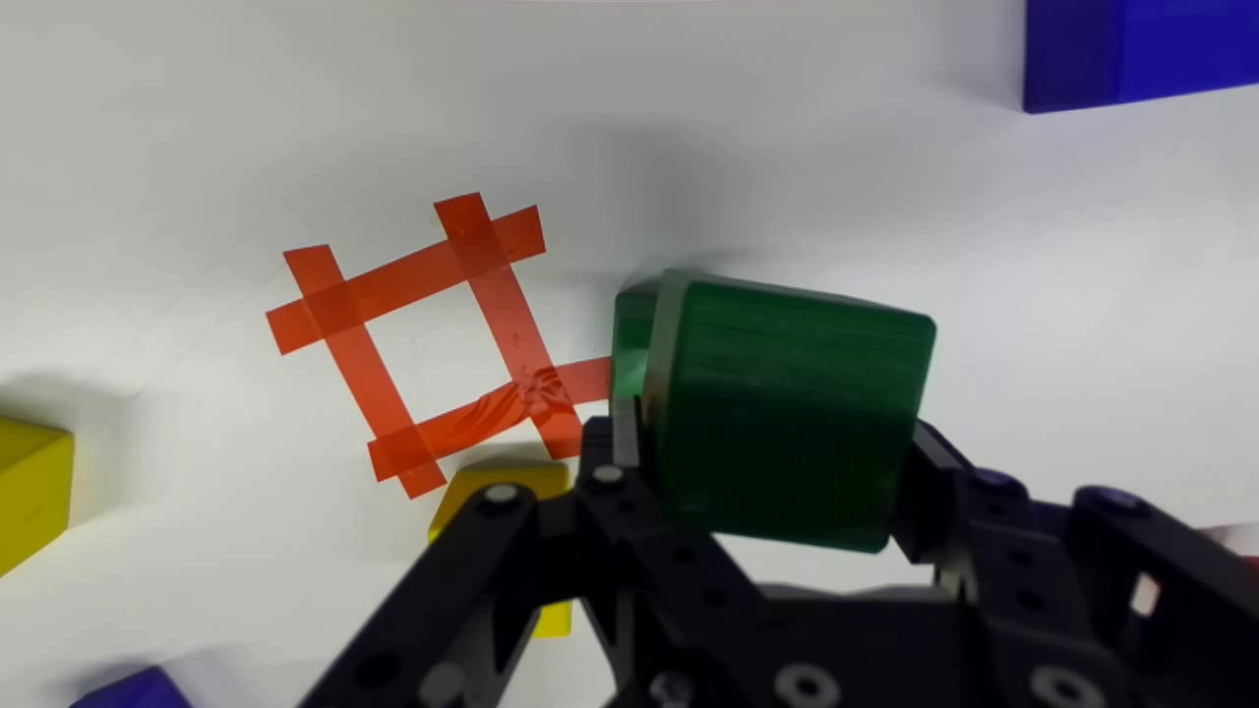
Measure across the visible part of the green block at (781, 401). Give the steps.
True size ≈ 5.2 cm
Edge pixels: (760, 537), (800, 290)
Apparent size = √((800 − 760)² + (537 − 290)²) = 250 px
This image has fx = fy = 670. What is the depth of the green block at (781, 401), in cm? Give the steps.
Depth = focal length × true size ÷ apparent size = 670 × 5.2 ÷ 250 = 13.9 cm
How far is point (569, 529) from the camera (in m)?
0.118
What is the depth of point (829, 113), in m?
0.255
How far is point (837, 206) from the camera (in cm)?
26.5
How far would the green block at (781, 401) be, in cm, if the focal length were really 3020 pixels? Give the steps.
Depth = focal length × true size ÷ apparent size = 3020 × 5.2 ÷ 250 = 62.8 cm
